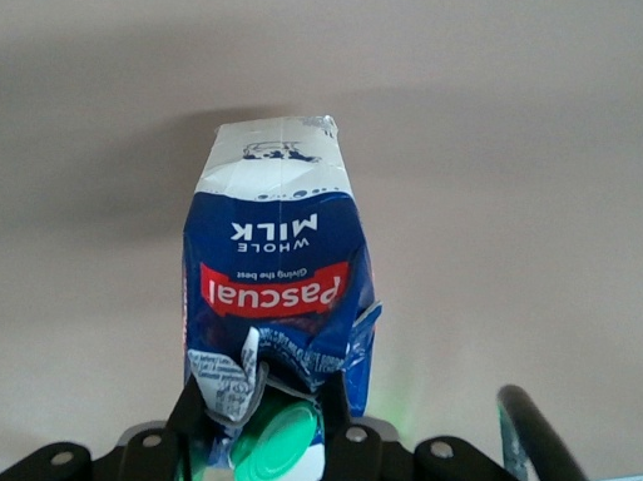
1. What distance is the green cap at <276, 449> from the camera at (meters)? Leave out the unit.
0.146
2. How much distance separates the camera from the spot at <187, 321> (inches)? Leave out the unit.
5.7
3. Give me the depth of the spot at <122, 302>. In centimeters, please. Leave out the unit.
48.1
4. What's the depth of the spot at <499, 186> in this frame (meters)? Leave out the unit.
0.460
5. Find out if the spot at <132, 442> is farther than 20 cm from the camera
No.
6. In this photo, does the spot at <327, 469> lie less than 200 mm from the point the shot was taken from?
Yes.
